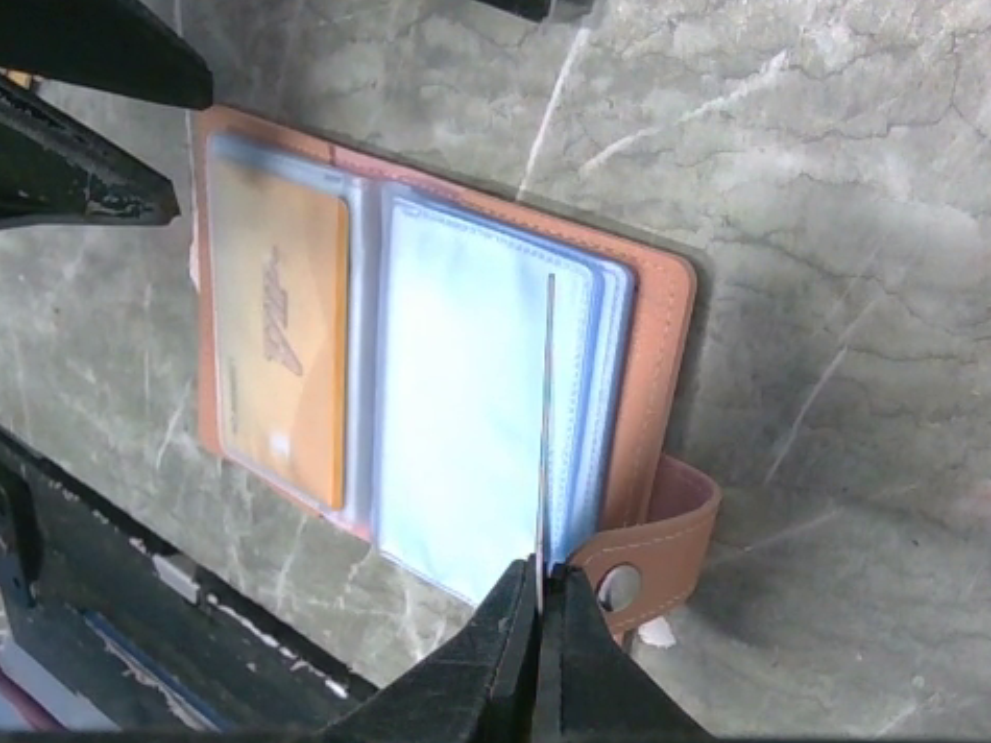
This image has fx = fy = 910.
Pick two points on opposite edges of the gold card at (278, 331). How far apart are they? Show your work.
Physical span ≈ 8.5 cm
Edge pixels: (278, 176), (278, 478)
Apparent span = 478 − 176 = 302 px
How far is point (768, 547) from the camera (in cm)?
18.2
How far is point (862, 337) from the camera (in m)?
0.157
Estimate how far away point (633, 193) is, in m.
0.176
